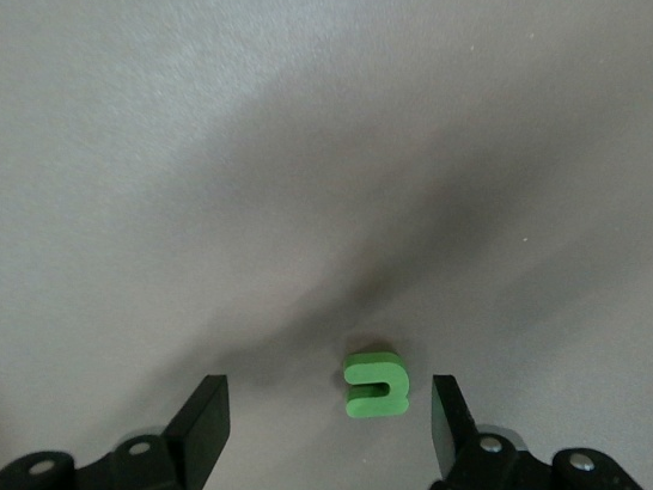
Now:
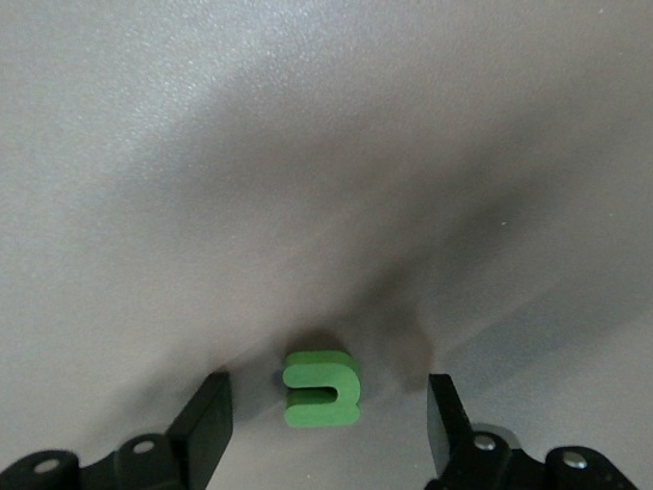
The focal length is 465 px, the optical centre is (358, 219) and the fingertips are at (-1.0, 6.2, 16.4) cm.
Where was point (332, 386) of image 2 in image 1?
[385, 381]
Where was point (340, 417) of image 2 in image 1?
[392, 408]
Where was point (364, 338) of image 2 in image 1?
[408, 340]
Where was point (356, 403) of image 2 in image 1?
[406, 395]
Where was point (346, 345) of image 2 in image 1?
[394, 347]
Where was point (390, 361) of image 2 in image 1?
[431, 359]
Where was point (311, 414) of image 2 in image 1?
[368, 406]
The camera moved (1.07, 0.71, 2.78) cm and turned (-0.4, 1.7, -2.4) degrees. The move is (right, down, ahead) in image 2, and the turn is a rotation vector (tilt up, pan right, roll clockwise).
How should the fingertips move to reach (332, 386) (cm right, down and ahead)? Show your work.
Same point in image 1: (385, 381)
Lens distortion: small
With the camera's turn undone = (385, 381) rotated by (0.4, -1.7, 2.4) degrees = (364, 378)
Disparity in x = 364 − 332 = 32 px
Pixels from centre = 364 − 358 = 6 px
Depth = (focal length × move right − pixels from centre × move ahead) ÷ disparity = (465 × 1.07 − 6 × 2.78) ÷ 32 = (497.55 − 16.68) ÷ 32 = 480.87 ÷ 32 = 15.0 cm
Right of the camera = (x − centre x) × depth ÷ focal length = (332 − 358) × 15.0 ÷ 465 = -0.8 cm
Down from the camera = (y − centre y) × depth ÷ focal length = (386 − 219) × 15.0 ÷ 465 = 5.4 cm
From the fingertips = (right, down, depth) − fingertips = (-0.8, 5.4, 15.0) − (-1.0, 6.2, 16.4) = (0.2, -0.8, -1.4) cm
Between the fingers? yes
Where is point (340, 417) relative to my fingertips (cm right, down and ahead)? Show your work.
Same point in image 1: (392, 408)
Lens distortion: small
With the camera's turn undone = (392, 408) rotated by (0.4, -1.7, 2.4) degrees = (370, 405)
Disparity in x = 370 − 340 = 30 px
Pixels from centre = 370 − 358 = 12 px
Depth = (focal length × move right − pixels from centre × move ahead) ÷ disparity = (465 × 1.07 − 12 × 2.78) ÷ 30 = (497.55 − 33.36) ÷ 30 = 464.19 ÷ 30 = 15.5 cm
Right of the camera = (x − centre x) × depth ÷ focal length = (340 − 358) × 15.5 ÷ 465 = -0.6 cm
Down from the camera = (y − centre y) × depth ÷ focal length = (417 − 219) × 15.5 ÷ 465 = 6.6 cm
From the fingertips = (right, down, depth) − fingertips = (-0.6, 6.6, 15.5) − (-1.0, 6.2, 16.4) = (0.4, 0.4, -0.9) cm
Between the fingers? yes
